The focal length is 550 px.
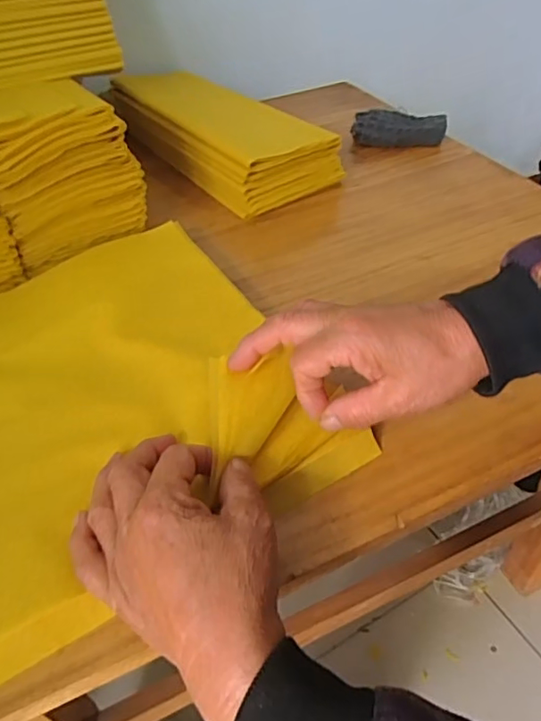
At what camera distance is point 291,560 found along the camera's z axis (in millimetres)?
304

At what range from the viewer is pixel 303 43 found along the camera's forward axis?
0.975 meters

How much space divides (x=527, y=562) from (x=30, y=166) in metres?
0.705

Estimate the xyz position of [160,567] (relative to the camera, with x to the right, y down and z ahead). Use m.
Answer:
(-0.050, 0.095, 0.249)

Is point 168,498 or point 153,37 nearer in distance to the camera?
point 168,498

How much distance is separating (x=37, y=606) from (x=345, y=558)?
0.163m

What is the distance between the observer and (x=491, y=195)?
1.858 feet

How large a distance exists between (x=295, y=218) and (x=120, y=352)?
0.256 metres

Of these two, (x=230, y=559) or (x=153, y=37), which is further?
(x=153, y=37)

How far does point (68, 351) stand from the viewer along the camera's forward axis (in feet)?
1.324

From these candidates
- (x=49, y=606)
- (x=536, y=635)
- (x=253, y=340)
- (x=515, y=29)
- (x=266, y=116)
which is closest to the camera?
(x=49, y=606)

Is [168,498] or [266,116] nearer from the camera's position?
[168,498]

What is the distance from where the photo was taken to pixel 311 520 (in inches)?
12.62

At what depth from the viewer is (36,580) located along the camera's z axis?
286 millimetres

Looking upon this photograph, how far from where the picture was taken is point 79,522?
0.301 m

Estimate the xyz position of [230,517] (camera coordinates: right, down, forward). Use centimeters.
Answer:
(-1.9, 7.6, 26.3)

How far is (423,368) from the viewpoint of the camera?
29.3 cm

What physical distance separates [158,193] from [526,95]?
0.954 metres

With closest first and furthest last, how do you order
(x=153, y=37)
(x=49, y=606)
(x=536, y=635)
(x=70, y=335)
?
(x=49, y=606)
(x=70, y=335)
(x=536, y=635)
(x=153, y=37)

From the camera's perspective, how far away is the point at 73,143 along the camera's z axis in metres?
0.449

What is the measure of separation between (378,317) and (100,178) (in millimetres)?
306

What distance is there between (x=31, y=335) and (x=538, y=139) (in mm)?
1239

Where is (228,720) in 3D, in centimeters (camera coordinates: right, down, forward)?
(-1.6, 14.0, 21.2)
